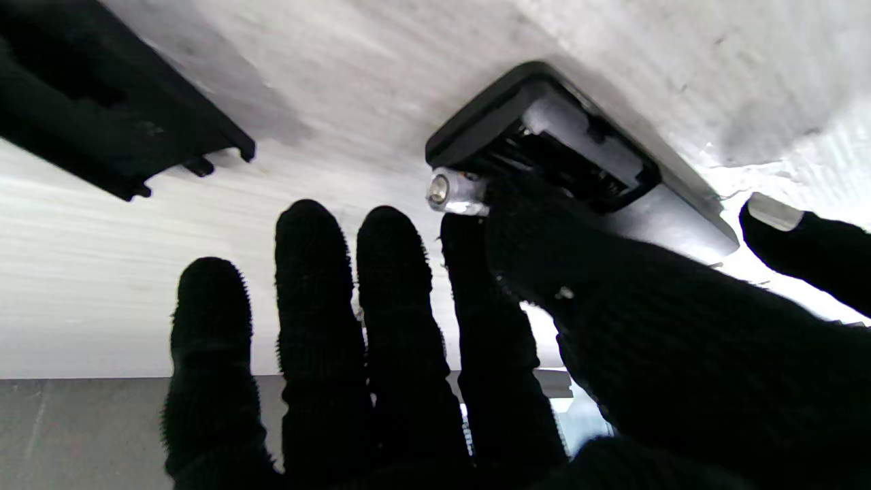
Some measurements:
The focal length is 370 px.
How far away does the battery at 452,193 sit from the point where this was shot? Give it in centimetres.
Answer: 8.9 centimetres
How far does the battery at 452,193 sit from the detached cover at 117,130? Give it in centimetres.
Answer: 7.2 centimetres
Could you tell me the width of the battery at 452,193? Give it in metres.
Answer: 0.014 metres
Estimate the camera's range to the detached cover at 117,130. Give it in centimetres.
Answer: 7.6 centimetres
